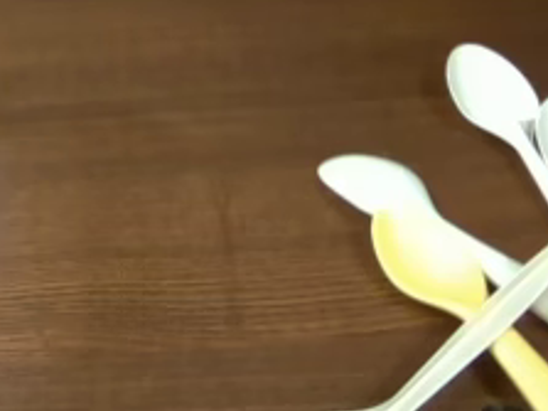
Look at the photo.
Out of the spot at <124, 235> and the spot at <352, 60>, the one further from the camera is the spot at <352, 60>.
The vector from the spot at <541, 210> to the spot at <124, 235> has a length of 17.1 cm.
The spot at <401, 338> is at a depth of 30.4 cm.
